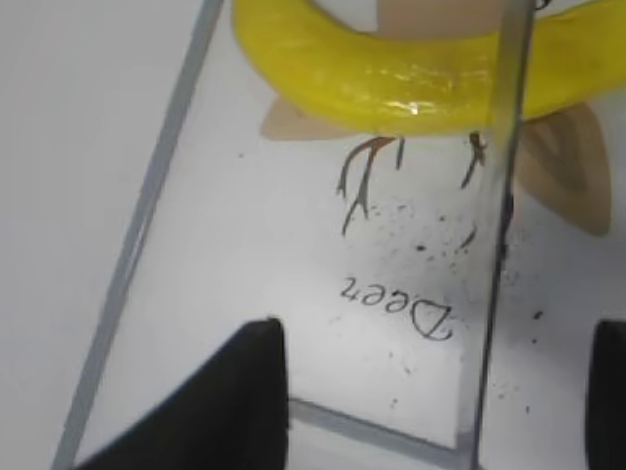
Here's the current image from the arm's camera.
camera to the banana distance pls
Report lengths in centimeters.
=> Around 28.8 cm.
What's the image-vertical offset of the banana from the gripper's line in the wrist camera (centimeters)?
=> Up by 0.2 cm.
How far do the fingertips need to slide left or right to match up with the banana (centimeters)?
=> Left by 3.1 cm.
